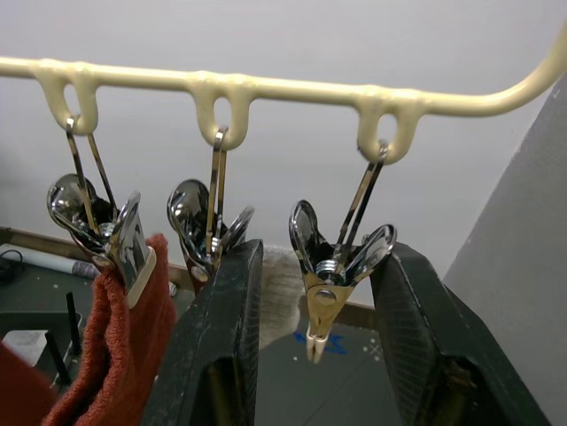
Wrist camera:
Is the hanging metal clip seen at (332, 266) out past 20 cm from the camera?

no

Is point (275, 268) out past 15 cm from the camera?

no

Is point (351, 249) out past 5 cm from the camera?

yes

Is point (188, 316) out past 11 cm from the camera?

no

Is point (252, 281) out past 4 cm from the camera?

yes

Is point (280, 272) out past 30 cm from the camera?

no

